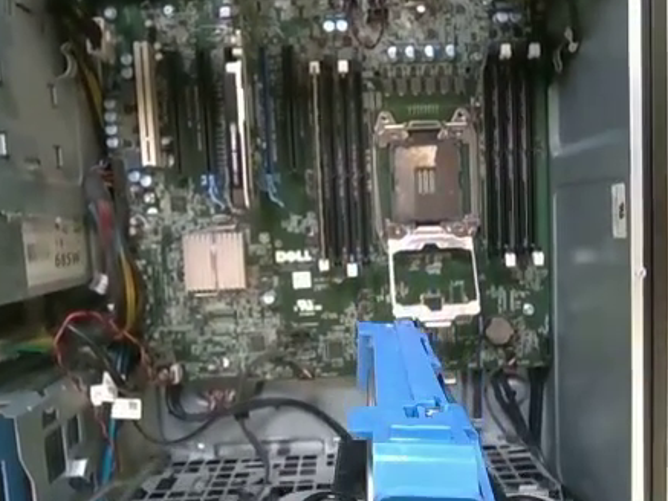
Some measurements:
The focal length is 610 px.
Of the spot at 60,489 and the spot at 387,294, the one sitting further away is the spot at 387,294.
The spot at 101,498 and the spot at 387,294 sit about 24.0 centimeters from each other.
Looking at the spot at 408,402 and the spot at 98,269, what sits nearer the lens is the spot at 408,402.
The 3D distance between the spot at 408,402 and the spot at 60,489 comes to 31.2 centimeters.
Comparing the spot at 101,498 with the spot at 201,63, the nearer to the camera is the spot at 101,498.
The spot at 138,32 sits 45.0 centimeters from the camera.
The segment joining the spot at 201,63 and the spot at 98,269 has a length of 16.9 centimeters.
